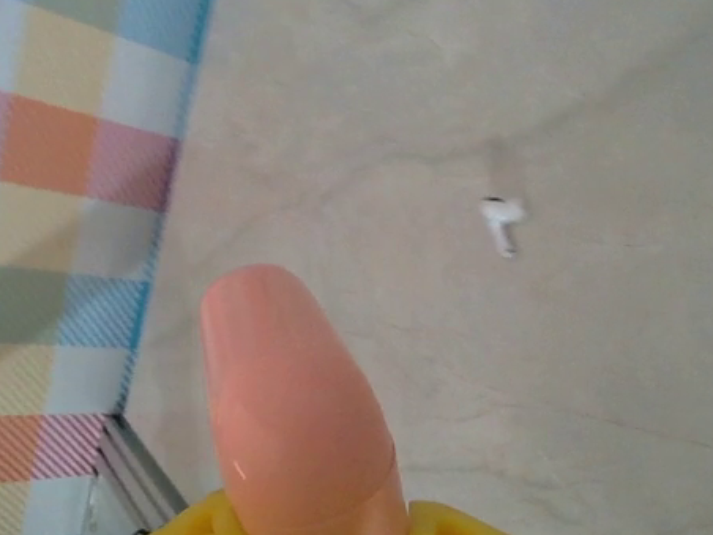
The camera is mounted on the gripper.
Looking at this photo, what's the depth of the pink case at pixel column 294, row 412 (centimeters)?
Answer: Depth: 7 cm.
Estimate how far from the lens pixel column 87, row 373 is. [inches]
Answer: Around 28 in.
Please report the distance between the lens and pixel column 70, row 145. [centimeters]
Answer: Depth: 65 cm.
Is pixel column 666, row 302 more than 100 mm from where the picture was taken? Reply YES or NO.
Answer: YES.
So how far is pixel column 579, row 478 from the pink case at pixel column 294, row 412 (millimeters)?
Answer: The distance is about 254 mm.
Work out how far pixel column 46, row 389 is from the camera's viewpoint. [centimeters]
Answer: 69 cm.
